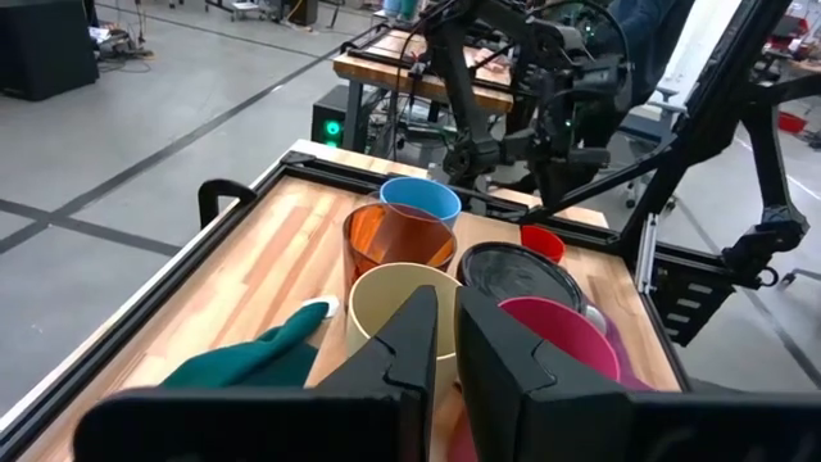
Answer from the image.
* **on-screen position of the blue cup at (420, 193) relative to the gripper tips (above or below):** Above
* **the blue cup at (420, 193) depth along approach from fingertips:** 310mm
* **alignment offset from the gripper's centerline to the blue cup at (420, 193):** Left: 4mm, then down: 48mm
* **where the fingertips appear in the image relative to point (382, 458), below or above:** Above
